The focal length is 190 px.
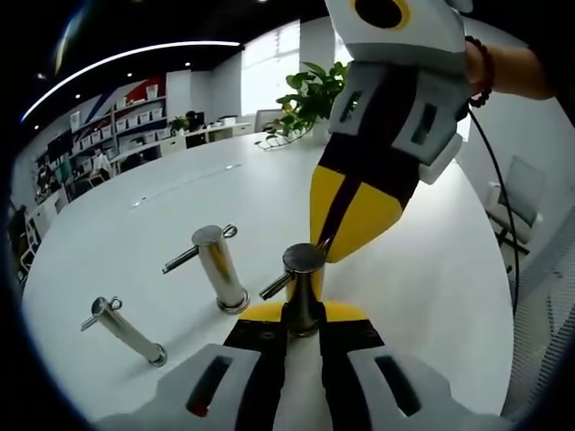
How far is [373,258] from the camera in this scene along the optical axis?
0.579 ft

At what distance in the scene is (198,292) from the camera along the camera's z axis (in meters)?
0.14

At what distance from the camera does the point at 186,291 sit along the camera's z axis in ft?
0.45

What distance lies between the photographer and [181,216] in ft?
0.79

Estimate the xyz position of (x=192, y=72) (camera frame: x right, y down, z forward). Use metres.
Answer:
(-2.917, -4.021, 3.414)

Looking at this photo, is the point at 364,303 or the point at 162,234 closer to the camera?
the point at 364,303

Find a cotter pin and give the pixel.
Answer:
[273, 285]

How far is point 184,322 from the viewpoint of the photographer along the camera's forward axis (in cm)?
11.0

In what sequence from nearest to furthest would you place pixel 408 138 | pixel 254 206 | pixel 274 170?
pixel 408 138 < pixel 254 206 < pixel 274 170

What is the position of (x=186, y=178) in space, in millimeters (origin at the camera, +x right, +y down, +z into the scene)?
(-274, -100, 398)

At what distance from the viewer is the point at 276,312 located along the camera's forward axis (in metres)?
0.09

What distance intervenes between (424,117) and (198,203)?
1.016 feet

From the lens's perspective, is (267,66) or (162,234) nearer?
(162,234)

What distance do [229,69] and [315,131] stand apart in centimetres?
473.2

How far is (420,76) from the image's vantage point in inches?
2.61

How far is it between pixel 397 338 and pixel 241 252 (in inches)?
6.27

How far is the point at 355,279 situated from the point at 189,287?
146 mm

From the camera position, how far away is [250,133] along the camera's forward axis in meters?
3.06
